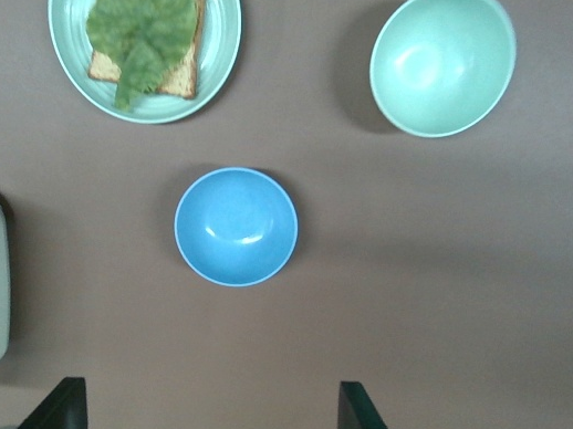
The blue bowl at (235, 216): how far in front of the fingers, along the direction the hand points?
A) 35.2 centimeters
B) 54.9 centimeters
A) 35.2 centimeters

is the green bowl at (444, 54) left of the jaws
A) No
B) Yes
A) No

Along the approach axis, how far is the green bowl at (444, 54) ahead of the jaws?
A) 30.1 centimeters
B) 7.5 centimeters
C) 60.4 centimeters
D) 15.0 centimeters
A) 30.1 centimeters

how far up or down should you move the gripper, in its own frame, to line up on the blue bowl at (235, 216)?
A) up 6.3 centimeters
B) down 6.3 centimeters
A) up 6.3 centimeters

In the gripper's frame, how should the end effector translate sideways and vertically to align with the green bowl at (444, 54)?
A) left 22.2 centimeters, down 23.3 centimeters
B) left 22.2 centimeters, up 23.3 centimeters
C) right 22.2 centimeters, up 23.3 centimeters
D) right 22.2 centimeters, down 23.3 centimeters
C) right 22.2 centimeters, up 23.3 centimeters

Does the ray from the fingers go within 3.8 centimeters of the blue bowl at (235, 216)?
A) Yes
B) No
B) No

